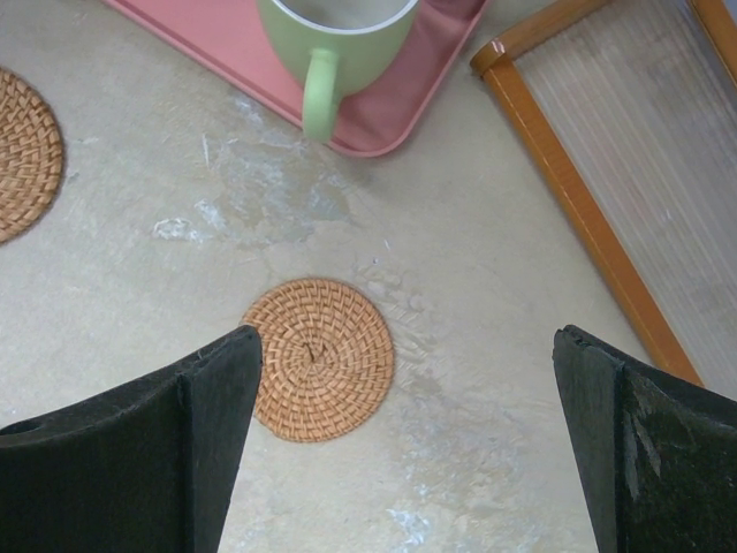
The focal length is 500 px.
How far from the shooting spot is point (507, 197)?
1.089ft

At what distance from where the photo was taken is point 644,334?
31.7 centimetres

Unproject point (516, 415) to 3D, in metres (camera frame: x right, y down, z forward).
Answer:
(0.100, 0.093, 0.326)

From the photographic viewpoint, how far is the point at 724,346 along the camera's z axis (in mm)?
345

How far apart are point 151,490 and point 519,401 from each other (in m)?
0.279

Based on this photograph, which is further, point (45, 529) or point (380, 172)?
point (380, 172)

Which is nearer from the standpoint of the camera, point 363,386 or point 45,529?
point 45,529

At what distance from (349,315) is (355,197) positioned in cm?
7.4

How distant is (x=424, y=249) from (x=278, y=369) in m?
0.118

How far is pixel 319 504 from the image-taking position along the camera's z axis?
31.0 centimetres

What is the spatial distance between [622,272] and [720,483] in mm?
280

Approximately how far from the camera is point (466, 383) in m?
0.323

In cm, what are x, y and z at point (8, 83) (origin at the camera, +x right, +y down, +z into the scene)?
(-20.0, -10.8, 29.7)

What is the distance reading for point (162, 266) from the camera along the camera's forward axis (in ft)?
1.003

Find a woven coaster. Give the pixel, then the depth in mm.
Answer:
[319,356], 309 mm

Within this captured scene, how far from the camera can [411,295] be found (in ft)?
1.055

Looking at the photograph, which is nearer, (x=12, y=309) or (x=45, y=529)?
(x=45, y=529)

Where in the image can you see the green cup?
(334,30)

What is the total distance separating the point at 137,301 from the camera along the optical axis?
0.303 meters
